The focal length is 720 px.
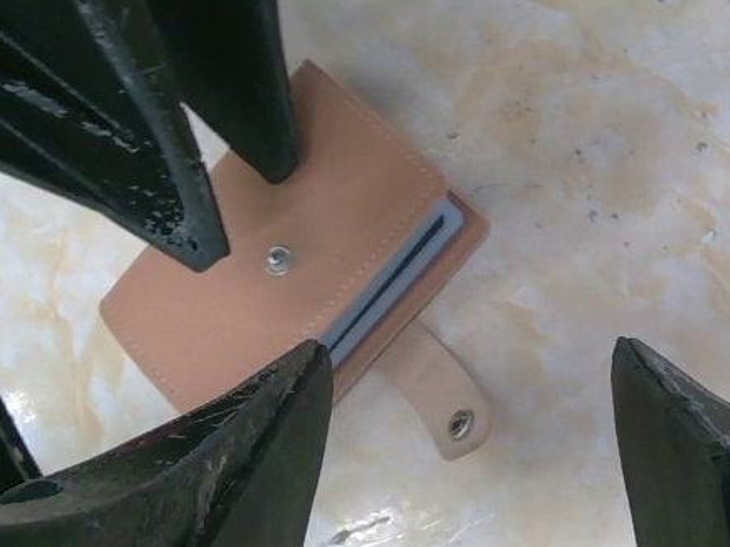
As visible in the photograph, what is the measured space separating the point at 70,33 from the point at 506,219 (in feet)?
0.461

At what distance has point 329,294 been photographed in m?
0.217

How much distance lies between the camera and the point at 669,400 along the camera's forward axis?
10.3 centimetres

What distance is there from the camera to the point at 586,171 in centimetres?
23.4

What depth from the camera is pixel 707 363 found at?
0.743 feet

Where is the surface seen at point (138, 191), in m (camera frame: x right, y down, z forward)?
(-0.051, -0.019, 0.176)

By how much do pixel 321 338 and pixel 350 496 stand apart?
6.8 centimetres

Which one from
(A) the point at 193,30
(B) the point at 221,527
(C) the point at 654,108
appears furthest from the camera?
(C) the point at 654,108

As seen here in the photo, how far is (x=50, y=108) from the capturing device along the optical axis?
6.50 inches

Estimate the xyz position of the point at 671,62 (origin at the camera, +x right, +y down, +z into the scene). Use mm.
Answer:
(102, -71, 226)

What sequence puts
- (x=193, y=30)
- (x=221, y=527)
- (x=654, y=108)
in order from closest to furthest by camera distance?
(x=221, y=527) → (x=193, y=30) → (x=654, y=108)

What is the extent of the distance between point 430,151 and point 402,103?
0.063 feet

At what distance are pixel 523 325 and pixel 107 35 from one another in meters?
0.154

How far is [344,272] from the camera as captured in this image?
216 millimetres

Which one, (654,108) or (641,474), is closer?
(641,474)

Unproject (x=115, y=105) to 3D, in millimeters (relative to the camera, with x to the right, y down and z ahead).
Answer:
(-51, -36, 161)

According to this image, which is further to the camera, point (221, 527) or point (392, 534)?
point (392, 534)

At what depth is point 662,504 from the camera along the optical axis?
104mm

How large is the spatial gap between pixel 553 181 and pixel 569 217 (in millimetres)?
14

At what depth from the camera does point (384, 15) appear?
247mm

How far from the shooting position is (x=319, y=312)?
0.217 metres

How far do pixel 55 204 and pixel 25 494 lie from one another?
0.212 meters
